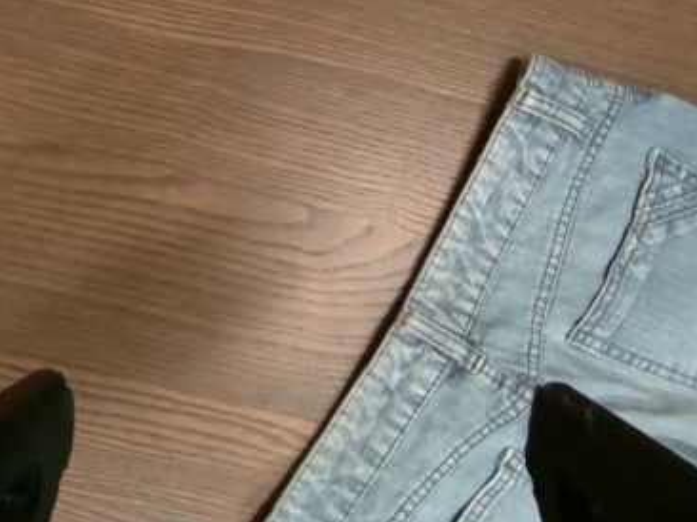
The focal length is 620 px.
From the viewpoint of someone looking out from the camera, is the denim shorts at pixel x=669, y=267 on their right or left?
right
If only the right half of the picture were kept, would the back pocket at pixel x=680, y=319 be cropped out?
no
